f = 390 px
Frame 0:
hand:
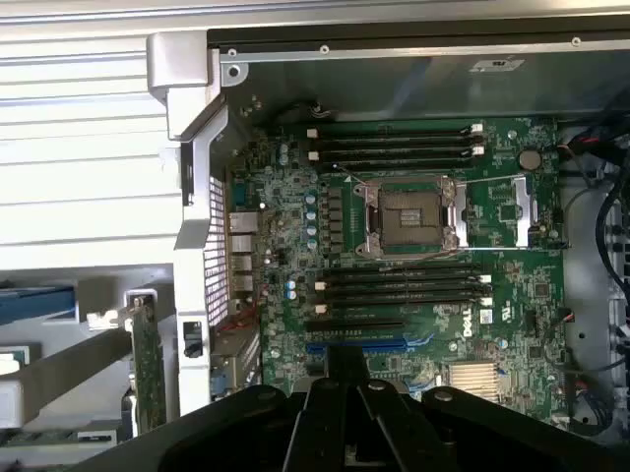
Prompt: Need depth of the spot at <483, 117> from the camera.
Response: ~35.7 cm

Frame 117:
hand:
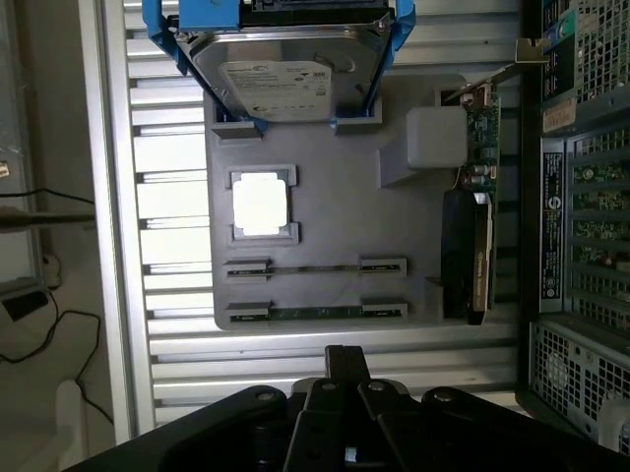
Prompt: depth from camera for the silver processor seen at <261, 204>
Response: ~30.9 cm

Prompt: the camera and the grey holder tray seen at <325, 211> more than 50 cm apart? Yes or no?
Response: No

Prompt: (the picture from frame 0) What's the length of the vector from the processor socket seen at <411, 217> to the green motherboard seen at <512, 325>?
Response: ~13.6 cm

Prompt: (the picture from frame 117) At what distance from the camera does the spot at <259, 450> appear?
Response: ~9.7 cm

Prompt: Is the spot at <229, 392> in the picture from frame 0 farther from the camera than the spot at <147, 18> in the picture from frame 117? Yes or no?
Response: Yes

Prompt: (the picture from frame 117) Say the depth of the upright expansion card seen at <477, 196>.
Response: ~25.5 cm

